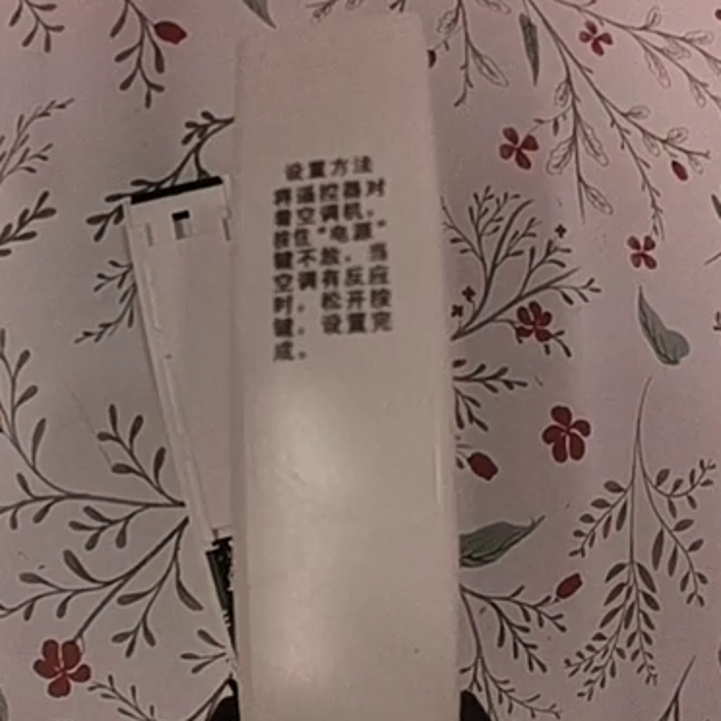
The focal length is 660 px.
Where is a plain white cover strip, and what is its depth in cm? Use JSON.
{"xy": [344, 440], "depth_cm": 7.8}
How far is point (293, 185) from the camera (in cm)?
8.4
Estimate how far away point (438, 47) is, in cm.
19.9
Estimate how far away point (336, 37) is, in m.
0.086
